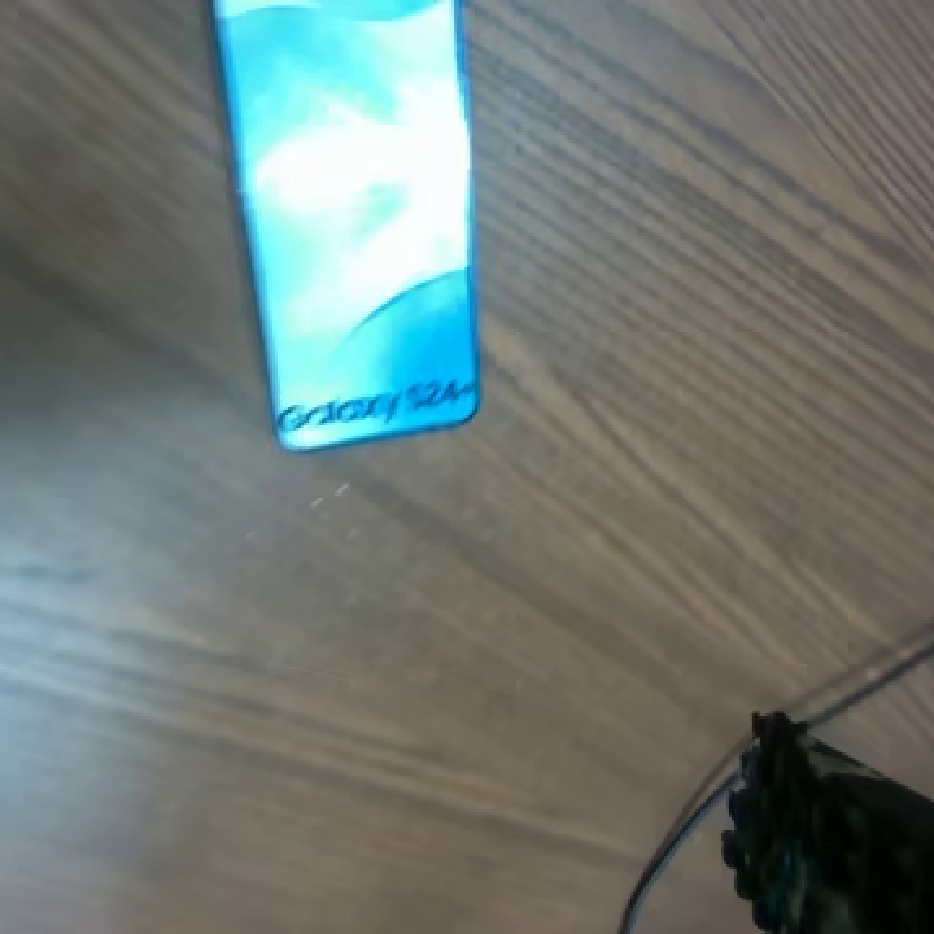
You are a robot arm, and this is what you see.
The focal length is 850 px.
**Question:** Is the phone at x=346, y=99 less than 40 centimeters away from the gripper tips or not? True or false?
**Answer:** True.

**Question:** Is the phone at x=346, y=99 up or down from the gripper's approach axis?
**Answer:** Up.

